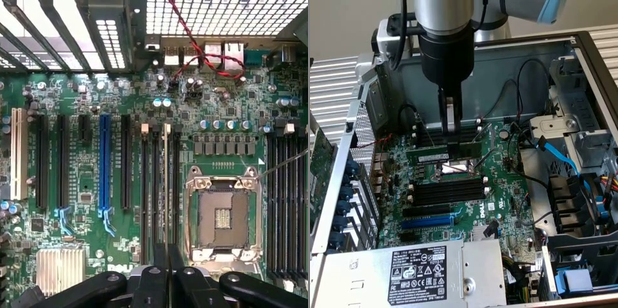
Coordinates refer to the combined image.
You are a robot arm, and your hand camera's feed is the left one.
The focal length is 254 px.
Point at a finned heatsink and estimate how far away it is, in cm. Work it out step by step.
Position in the image: (60, 265)
Edge pixels: (36, 271), (85, 271)
Size in the image = 85 - 36 = 49 px
Real size ≈ 4.6 cm
Distance from the camera = focal length × real size / size in the image = 254 × 4.6 / 49 = 23.8 cm
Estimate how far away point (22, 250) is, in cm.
24.5
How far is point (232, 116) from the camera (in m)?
0.250
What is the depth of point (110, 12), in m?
0.146
